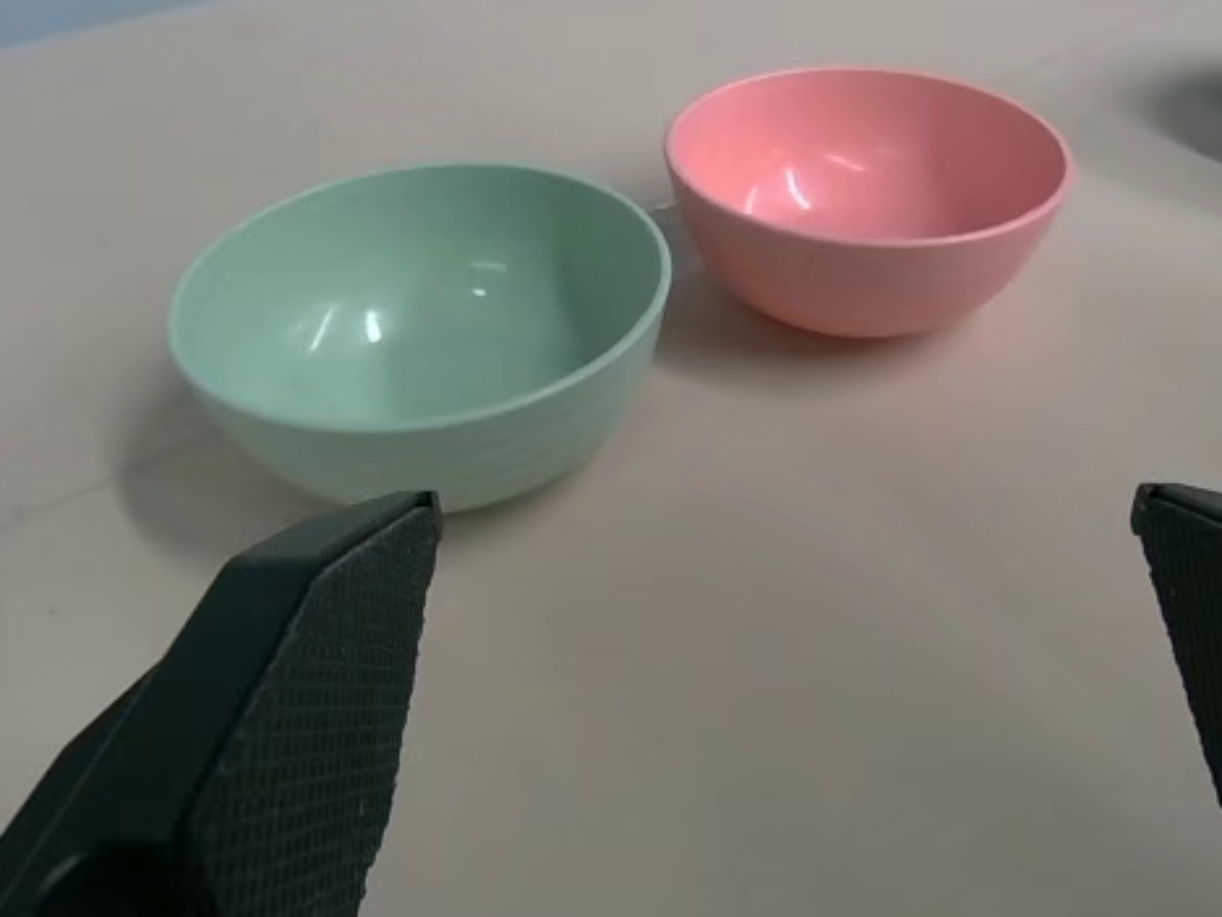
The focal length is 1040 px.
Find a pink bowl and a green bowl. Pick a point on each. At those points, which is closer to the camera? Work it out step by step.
Pink bowl: pixel (860, 205), depth ≈ 39.3 cm
Green bowl: pixel (442, 325), depth ≈ 33.6 cm
Comparison: 33.6 < 39.3
Closer to the camera: green bowl
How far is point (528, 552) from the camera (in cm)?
27.2
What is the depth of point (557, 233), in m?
0.33
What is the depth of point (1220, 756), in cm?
8.8
